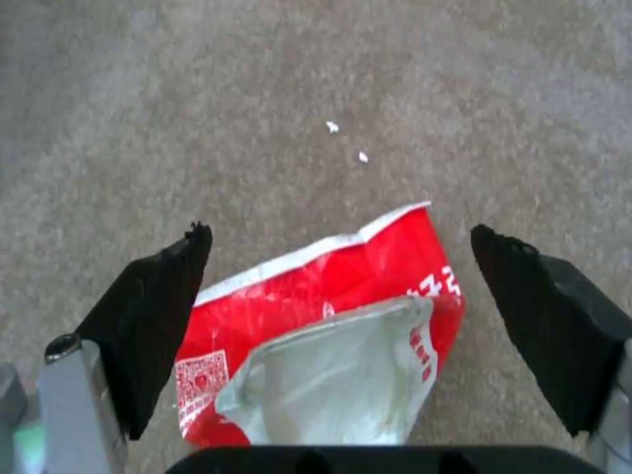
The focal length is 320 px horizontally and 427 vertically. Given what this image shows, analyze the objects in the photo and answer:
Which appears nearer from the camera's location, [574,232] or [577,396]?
[577,396]

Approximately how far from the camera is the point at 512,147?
23.3 cm

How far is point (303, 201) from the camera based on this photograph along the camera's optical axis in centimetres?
22.2

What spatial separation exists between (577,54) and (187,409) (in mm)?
342

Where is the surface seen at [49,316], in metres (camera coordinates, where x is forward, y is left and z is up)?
(0.200, 0.168, -0.037)

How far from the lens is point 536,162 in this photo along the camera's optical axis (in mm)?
228

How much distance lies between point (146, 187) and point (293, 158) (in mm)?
108

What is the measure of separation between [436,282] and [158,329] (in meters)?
0.142

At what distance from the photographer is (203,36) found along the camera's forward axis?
28.4cm

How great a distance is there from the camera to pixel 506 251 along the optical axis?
4.02 inches

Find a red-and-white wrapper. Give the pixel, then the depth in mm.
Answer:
(322, 330), 132 mm

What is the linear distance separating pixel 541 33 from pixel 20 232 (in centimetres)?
42.1

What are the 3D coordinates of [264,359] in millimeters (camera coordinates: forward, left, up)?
(121, 20, -34)

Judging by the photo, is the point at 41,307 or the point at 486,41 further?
the point at 486,41

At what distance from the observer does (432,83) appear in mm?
257

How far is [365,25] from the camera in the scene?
0.928 ft

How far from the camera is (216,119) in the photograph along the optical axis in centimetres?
25.0
